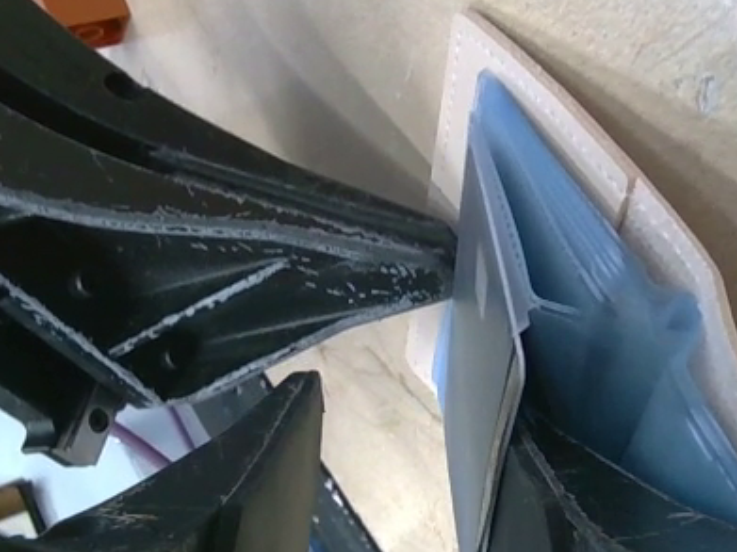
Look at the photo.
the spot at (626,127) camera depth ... 12 cm
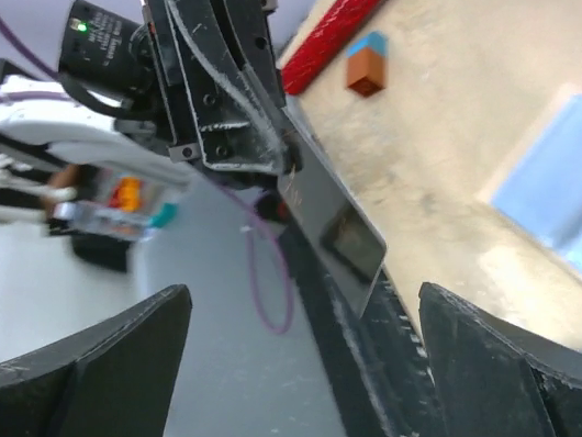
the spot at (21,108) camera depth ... 46 cm
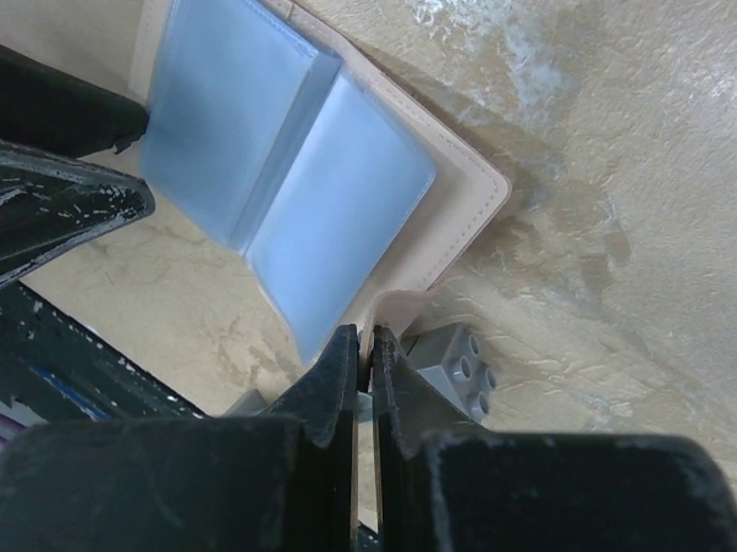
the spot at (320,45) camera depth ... 16 cm
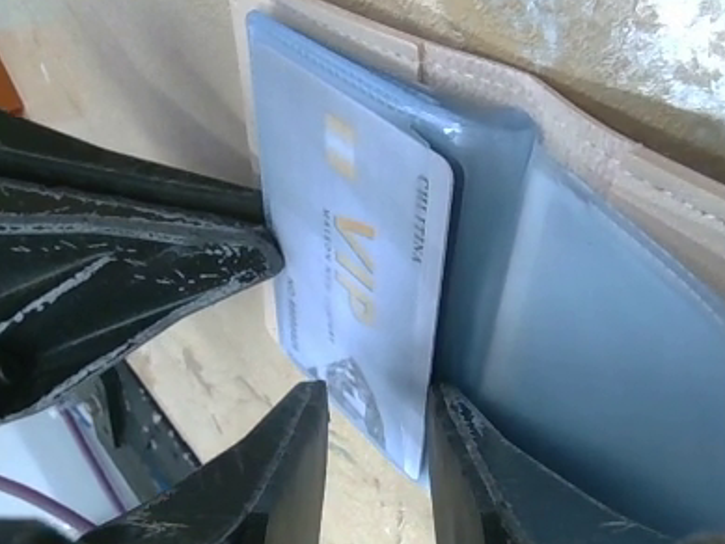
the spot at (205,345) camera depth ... 27 cm
